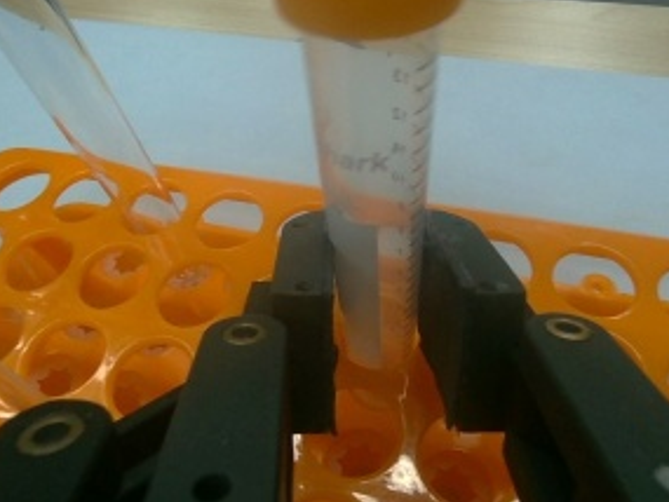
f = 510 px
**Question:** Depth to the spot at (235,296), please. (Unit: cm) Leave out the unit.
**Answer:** 11.9

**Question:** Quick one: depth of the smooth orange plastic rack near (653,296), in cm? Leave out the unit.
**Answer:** 11.2

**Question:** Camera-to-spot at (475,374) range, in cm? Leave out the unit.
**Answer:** 7.8

